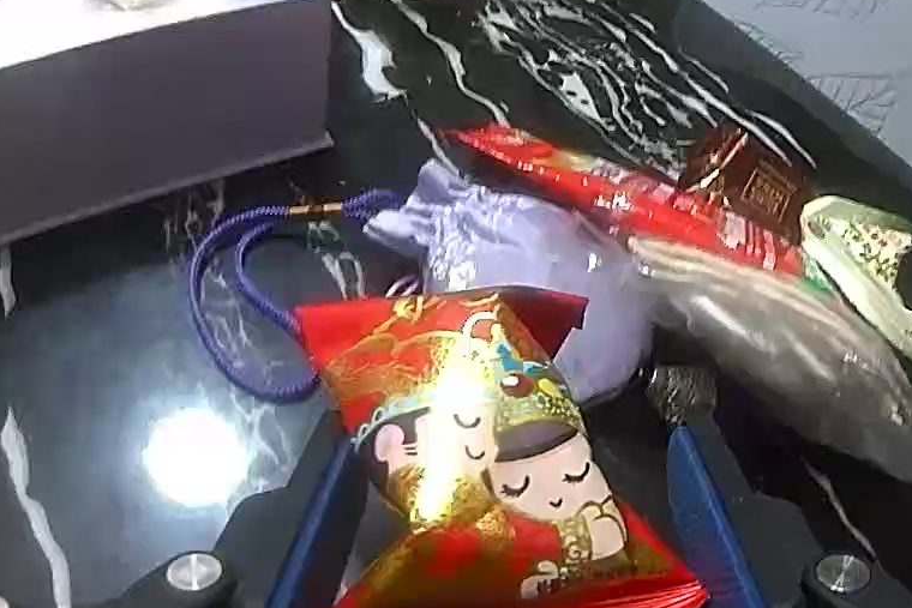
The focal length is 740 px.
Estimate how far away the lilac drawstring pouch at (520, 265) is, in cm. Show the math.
Actual size: about 7.5 cm
Endpoints: (414, 189), (645, 354)
Size in pixels = sqrt((645 - 414)^2 + (354 - 189)^2) = 284 px
Distance = focal length * actual size / size in pixels = 740 * 7.5 / 284 = 19.5 cm
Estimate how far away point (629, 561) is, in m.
0.09
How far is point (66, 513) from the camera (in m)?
0.14
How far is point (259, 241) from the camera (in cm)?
20.6
